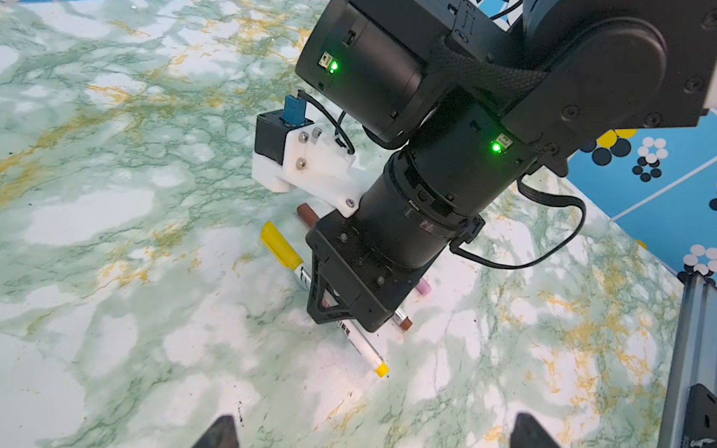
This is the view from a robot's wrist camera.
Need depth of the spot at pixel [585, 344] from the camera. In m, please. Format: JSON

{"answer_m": 0.433}

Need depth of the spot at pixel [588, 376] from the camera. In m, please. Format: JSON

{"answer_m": 0.411}

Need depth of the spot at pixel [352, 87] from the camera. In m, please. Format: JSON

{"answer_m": 0.190}

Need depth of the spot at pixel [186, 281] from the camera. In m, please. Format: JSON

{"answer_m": 0.315}

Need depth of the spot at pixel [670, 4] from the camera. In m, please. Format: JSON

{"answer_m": 0.130}

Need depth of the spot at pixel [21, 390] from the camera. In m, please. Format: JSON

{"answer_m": 0.247}

